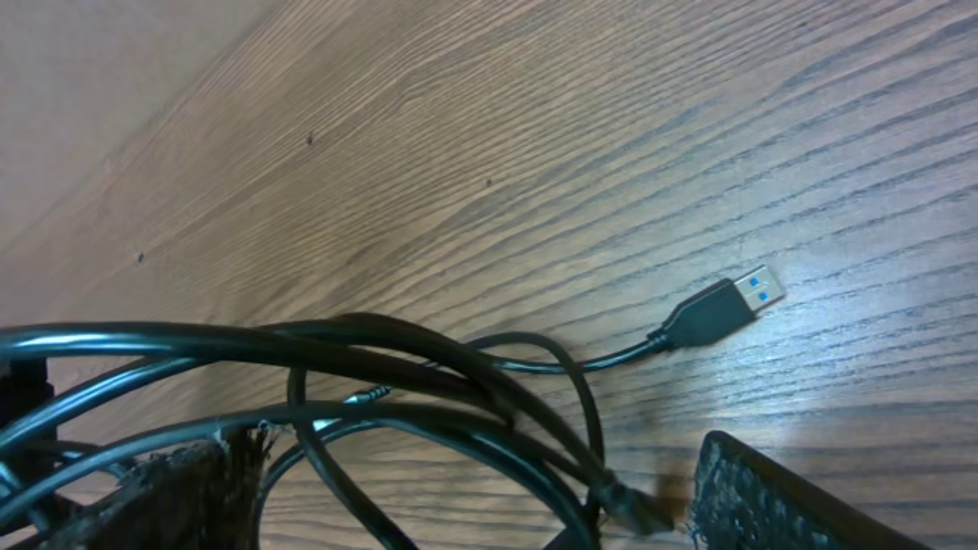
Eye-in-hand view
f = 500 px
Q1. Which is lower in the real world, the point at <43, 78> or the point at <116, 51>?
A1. the point at <116, 51>

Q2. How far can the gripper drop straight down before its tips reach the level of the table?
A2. 4.6 in

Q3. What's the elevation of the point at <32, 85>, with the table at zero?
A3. 3.6 in

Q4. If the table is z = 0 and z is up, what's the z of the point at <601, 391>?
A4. 0.0 in

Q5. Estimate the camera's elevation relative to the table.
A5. 7.9 in

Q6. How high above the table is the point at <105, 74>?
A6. 2.1 in

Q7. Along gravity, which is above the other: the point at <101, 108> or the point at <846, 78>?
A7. the point at <101, 108>

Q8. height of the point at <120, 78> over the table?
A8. 1.7 in

